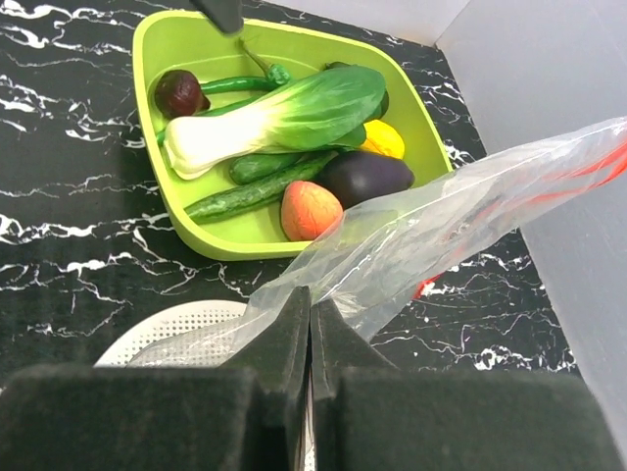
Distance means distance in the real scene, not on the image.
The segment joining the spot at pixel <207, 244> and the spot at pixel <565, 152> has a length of 259 mm.
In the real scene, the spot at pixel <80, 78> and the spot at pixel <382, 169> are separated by 336 mm, point to point.
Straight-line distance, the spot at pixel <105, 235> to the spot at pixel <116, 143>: 103 mm.
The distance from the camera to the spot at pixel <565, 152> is 172 mm.
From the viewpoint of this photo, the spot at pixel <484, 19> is 744 mm away.
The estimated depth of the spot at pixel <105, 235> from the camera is 386 mm.
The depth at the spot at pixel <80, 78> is 443 mm.
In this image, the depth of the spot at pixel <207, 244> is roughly 345 mm.
